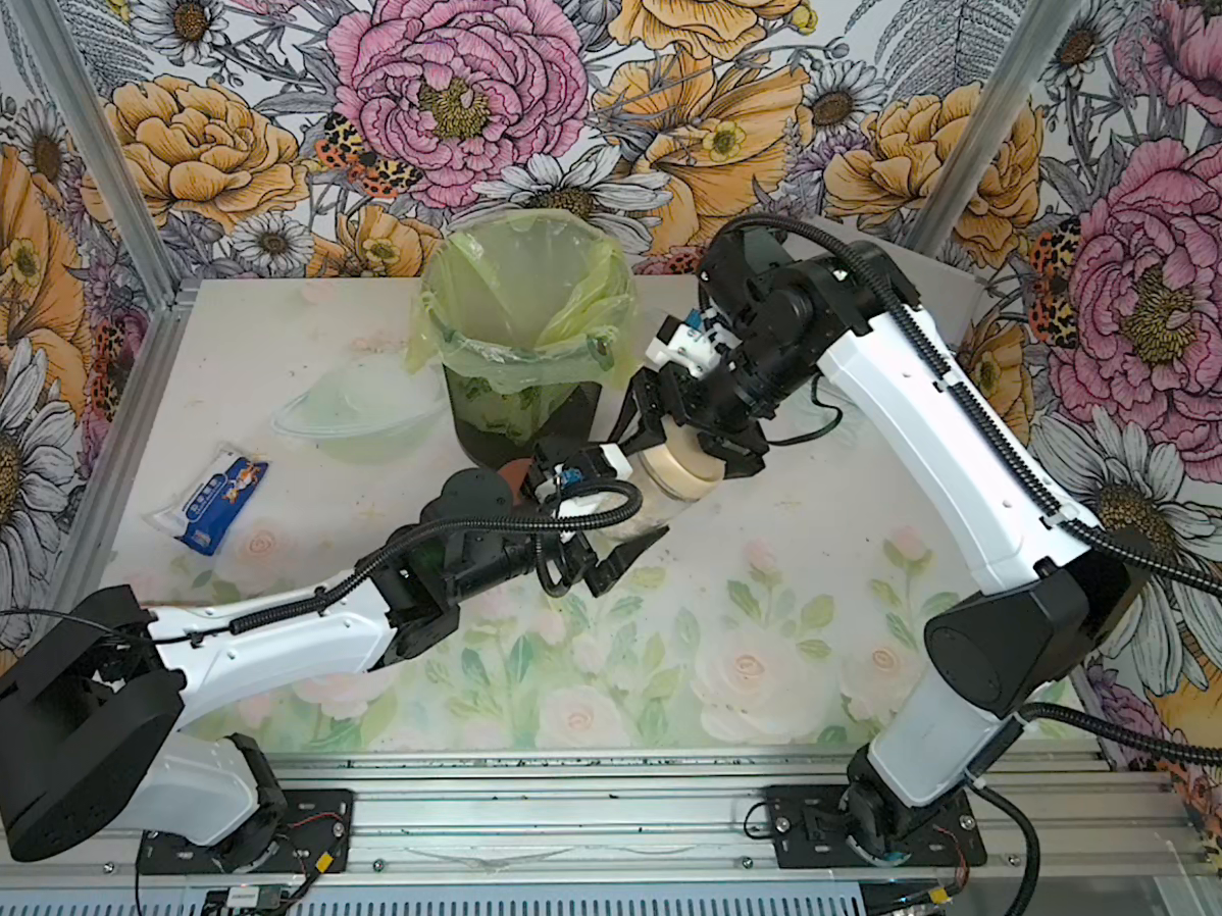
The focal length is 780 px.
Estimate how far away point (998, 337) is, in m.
1.053
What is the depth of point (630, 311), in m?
0.847
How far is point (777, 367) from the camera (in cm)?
59.9
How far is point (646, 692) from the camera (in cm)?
84.1
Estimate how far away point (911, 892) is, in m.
0.727
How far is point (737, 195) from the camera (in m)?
1.155
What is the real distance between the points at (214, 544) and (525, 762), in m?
0.440
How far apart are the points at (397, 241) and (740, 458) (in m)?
0.723
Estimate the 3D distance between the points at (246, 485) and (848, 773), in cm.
72.5
